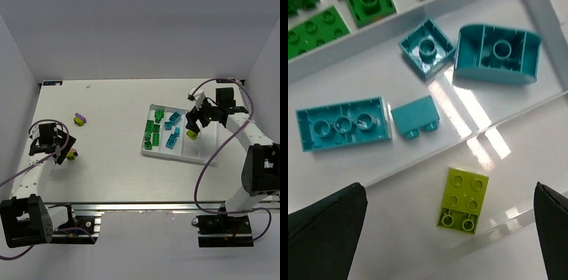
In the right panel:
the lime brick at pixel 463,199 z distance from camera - 24 cm
